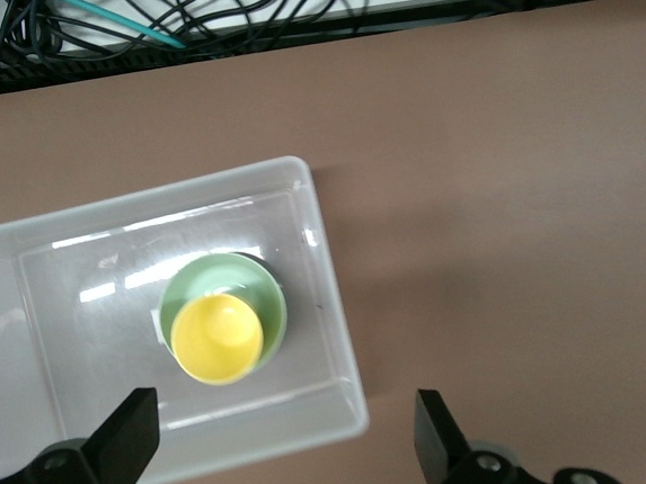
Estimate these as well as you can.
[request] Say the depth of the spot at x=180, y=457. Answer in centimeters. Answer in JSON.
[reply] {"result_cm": 38.8}
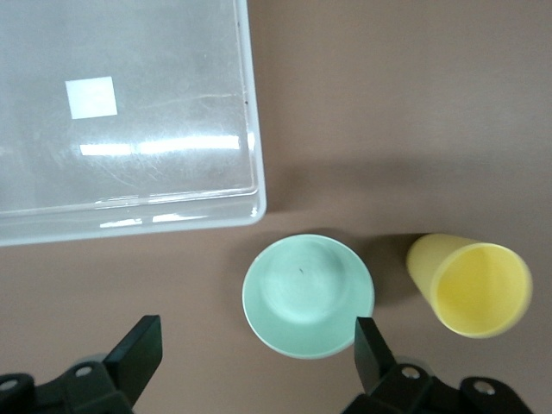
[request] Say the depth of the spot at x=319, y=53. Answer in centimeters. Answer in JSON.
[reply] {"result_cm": 30.9}
